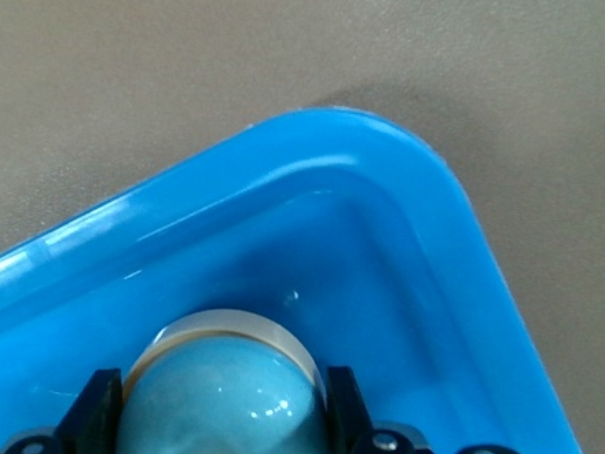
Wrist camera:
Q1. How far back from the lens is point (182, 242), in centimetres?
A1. Close to 16.1 cm.

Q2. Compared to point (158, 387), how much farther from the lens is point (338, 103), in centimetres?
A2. 2.4 cm, approximately.

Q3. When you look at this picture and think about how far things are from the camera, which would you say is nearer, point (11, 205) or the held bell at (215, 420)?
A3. the held bell at (215, 420)

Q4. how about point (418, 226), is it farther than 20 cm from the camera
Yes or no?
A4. No

